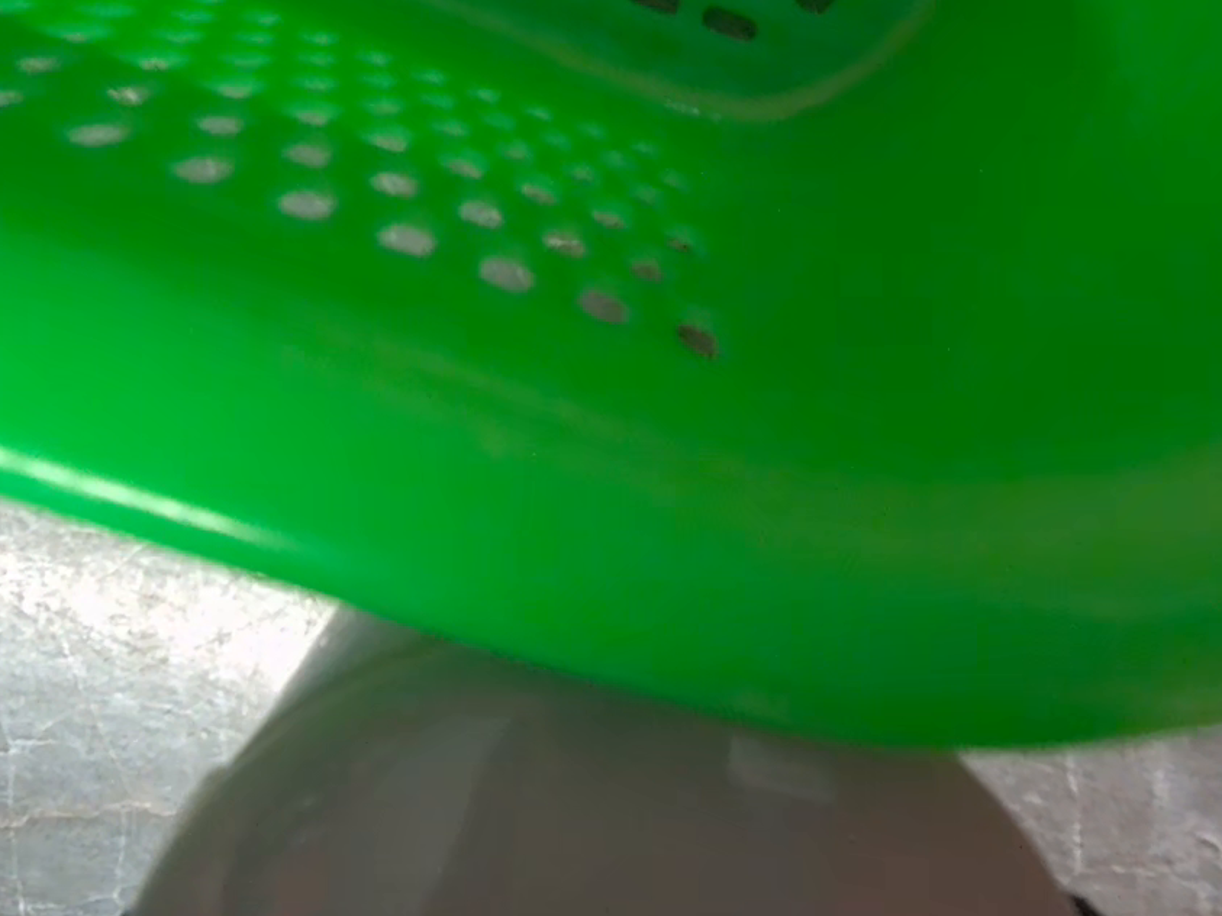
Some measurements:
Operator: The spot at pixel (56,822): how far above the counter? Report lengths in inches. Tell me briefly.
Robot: It's 0.0 inches up.
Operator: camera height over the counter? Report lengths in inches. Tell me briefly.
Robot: It's 6.0 inches up.
